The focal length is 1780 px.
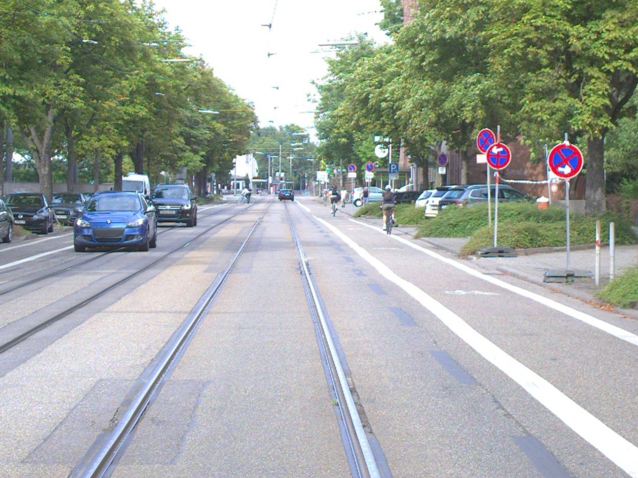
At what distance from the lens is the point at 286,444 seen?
34.3 feet

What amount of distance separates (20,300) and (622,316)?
7.95 metres

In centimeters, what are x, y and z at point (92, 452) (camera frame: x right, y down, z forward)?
(-130, 122, 1023)

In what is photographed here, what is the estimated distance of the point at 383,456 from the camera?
10111mm

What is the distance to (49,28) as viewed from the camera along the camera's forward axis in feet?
158

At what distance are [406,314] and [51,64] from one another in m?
38.3

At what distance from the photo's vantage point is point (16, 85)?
180 ft

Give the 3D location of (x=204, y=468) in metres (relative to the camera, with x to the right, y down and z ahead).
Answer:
(-0.61, 1.22, 9.51)

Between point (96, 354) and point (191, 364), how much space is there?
121 cm

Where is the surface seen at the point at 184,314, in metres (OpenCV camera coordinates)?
(-1.59, 0.88, 21.09)

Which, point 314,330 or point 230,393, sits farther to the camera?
point 314,330

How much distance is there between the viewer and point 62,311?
2182 cm

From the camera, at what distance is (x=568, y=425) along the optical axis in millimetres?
11732

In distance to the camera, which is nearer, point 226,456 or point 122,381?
point 226,456

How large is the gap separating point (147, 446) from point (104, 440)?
0.49 metres

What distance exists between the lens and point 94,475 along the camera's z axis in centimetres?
929

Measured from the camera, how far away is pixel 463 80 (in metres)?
70.5

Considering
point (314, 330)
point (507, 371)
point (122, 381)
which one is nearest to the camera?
point (122, 381)

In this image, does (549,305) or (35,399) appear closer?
(35,399)

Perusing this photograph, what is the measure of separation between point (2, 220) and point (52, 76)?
7.95 meters

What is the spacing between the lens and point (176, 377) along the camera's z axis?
14423mm

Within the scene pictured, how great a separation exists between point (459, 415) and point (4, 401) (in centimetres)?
318

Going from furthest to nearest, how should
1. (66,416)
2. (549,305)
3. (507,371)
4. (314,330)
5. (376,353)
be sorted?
(549,305) > (314,330) > (376,353) > (507,371) > (66,416)
